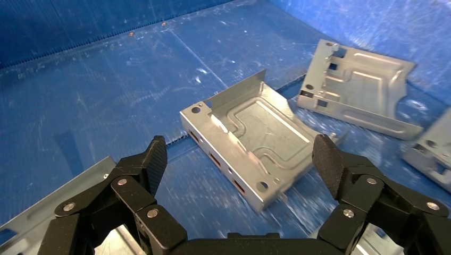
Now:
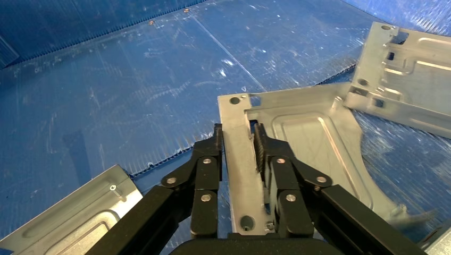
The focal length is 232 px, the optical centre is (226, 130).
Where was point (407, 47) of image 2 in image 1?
[346, 60]
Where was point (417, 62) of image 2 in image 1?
[354, 72]
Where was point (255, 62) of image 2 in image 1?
[225, 71]
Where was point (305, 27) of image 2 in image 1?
[268, 42]
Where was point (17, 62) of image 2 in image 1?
[0, 69]
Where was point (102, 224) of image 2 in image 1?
hidden
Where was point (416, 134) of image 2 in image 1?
[351, 127]
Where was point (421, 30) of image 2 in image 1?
[357, 47]
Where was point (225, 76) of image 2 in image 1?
[200, 82]
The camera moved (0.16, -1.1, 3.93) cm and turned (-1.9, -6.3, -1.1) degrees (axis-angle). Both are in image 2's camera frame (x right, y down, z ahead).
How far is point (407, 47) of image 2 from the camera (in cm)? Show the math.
Match in image 1: (346, 60)
Lens distortion: small
Without the rotation = (346, 60) rotated by (1.9, 6.3, 1.1) degrees = (384, 49)
Disparity in x = 384 - 407 = -23 px
Pixels from centre = 384 - 226 = 158 px
Depth = (focal length · move right - pixels from centre · move ahead) / disparity = (232 · 0.16 - 158 · 3.93) / (-23) = (37.12 - 620.94) / (-23) = -583.82 / (-23) = 25.4 cm
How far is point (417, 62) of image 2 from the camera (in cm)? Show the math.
Match in image 1: (354, 72)
Lens distortion: small
Without the rotation = (354, 72) rotated by (1.9, 6.3, 1.1) degrees = (392, 62)
Disparity in x = 392 - 417 = -25 px
Pixels from centre = 392 - 226 = 166 px
Depth = (focal length · move right - pixels from centre · move ahead) / disparity = (232 · 0.16 - 166 · 3.93) / (-25) = (37.12 - 652.38) / (-25) = -615.26 / (-25) = 24.6 cm
